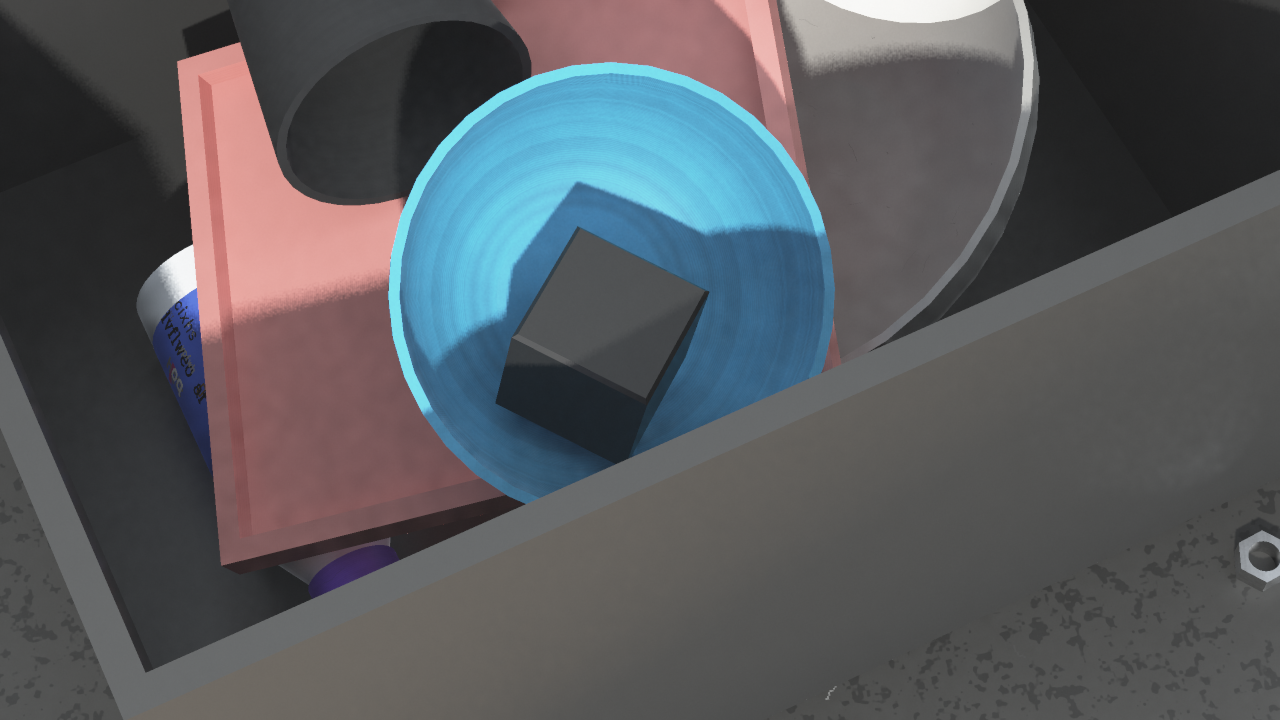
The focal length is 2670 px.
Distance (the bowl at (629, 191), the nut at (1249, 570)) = 249 millimetres
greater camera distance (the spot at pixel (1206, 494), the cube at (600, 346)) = the spot at pixel (1206, 494)
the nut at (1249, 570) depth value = 869 millimetres
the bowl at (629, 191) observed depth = 782 millimetres
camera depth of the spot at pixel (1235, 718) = 855 millimetres
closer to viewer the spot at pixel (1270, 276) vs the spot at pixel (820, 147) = the spot at pixel (1270, 276)
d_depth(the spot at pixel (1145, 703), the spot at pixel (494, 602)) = 191 millimetres
